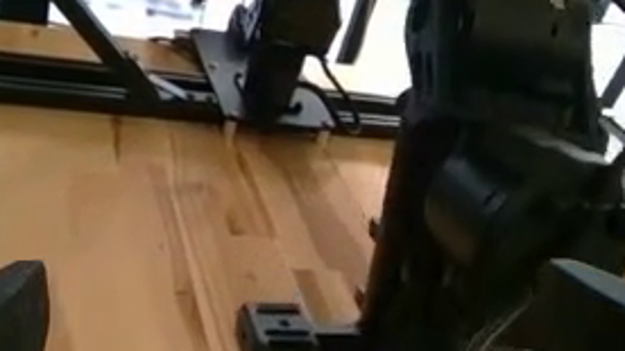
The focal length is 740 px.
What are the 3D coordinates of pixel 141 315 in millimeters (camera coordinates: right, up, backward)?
(-123, -100, -518)

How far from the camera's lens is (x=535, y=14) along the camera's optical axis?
1.130 ft

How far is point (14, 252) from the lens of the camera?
1.730 feet

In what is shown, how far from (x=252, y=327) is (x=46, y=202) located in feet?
0.94

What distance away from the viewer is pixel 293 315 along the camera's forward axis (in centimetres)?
39.0

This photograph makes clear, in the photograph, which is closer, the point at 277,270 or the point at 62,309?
the point at 62,309

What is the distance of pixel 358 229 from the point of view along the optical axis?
68.8cm

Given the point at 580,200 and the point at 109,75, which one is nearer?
the point at 580,200

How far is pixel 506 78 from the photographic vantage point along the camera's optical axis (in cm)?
34.2

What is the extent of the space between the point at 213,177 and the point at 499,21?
39.6 cm

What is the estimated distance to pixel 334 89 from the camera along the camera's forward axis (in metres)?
0.90

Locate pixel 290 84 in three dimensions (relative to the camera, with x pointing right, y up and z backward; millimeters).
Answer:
(-25, 97, -786)

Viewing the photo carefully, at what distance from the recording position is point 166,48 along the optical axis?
2.871ft

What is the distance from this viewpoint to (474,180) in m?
0.31

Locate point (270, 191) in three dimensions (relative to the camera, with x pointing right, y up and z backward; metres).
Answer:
(-0.041, -0.015, -0.696)

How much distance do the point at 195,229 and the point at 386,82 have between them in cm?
43.8

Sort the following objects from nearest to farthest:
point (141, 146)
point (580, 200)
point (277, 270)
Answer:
point (580, 200)
point (277, 270)
point (141, 146)

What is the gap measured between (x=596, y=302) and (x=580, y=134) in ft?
0.87

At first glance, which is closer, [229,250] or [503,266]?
[503,266]

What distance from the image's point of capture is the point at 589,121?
34.9 cm

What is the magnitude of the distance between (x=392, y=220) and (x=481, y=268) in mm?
80

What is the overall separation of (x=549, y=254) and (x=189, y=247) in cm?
35.3

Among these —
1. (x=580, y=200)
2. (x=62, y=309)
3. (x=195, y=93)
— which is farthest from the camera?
(x=195, y=93)
